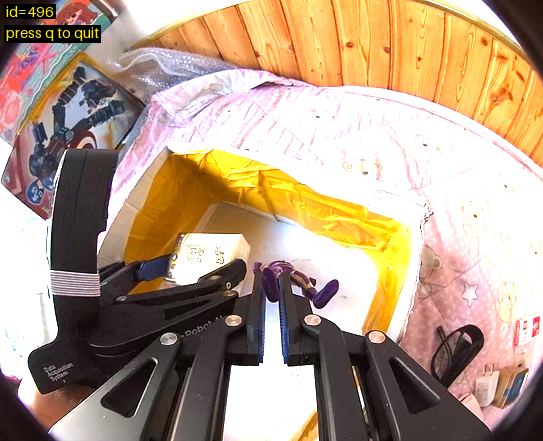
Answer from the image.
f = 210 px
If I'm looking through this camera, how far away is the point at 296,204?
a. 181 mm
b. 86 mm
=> a
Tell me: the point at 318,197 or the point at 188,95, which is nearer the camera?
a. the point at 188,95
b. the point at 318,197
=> b
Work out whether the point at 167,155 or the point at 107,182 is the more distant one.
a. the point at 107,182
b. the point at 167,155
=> b
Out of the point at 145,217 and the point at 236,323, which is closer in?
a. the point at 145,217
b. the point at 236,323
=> b
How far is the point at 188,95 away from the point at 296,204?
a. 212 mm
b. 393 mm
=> b
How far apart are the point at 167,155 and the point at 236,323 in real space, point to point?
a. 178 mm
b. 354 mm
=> a
